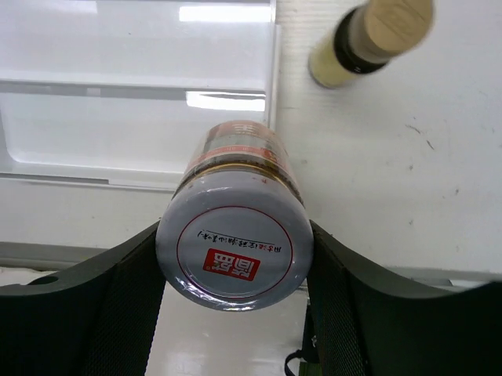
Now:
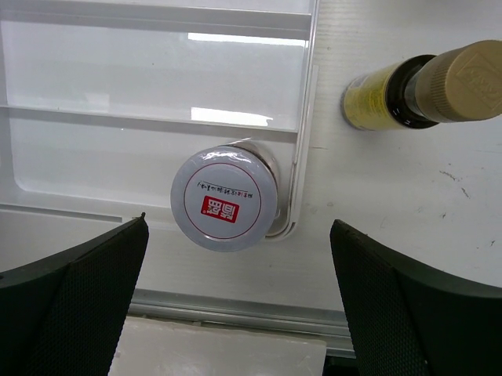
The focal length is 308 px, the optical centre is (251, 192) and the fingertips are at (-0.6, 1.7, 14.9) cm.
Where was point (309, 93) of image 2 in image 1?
[274, 53]
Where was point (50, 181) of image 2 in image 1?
[43, 151]
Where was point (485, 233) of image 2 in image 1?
[449, 183]
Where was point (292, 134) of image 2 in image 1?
[261, 94]
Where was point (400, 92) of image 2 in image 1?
[344, 40]
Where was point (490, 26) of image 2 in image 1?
out of view
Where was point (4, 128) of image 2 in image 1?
out of view
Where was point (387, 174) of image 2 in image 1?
[357, 130]
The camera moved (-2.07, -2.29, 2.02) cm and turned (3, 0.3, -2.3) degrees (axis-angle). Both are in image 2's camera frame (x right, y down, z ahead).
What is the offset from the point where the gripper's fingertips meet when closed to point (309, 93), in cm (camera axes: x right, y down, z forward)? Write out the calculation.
Same point in image 1: (274, 53)
Lens distortion: small
With the camera's turn undone = (274, 53) rotated by (-3, -0.3, 2.3) degrees = (277, 73)
Disparity in x = 277 - 309 = -32 px
Pixels from centre = 277 - 251 = 26 px
Depth = (focal length * move right - pixels from centre * move ahead) / disparity = (308 * (-2.07) - 26 * 2.02) / (-32) = (-637.56 - 52.52) / (-32) = -690.08 / (-32) = 21.6 cm
Right of the camera = (x - centre x) * depth / focal length = (309 - 251) * 21.6 / 308 = 4.1 cm
Down from the camera = (y - centre y) * depth / focal length = (93 - 192) * 21.6 / 308 = -6.9 cm
Offset = (right, down, depth) - fingertips = (4.1, -6.9, 21.6) - (-0.6, 1.7, 14.9) = (4.7, -8.6, 6.7) cm
Between the fingers? no
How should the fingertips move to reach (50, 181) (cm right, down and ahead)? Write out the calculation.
Same point in image 1: (43, 151)
Lens distortion: small
With the camera's turn undone = (43, 151) rotated by (-3, -0.3, 2.3) degrees = (43, 159)
Disparity in y = 159 - 181 = -22 px
Pixels from centre = 159 - 192 = -33 px
Depth = (focal length * move down - pixels from centre * move ahead) / disparity = (308 * (-2.29) - (-33) * 2.02) / (-22) = (-705.32 - (-66.66)) / (-22) = -638.66 / (-22) = 29.0 cm
Right of the camera ~ -19.1 cm
Down from the camera ~ -1.1 cm
Offset = (right, down, depth) - fingertips = (-19.1, -1.1, 29.0) - (-0.6, 1.7, 14.9) = (-18.5, -2.8, 14.1) cm
Between the fingers? no
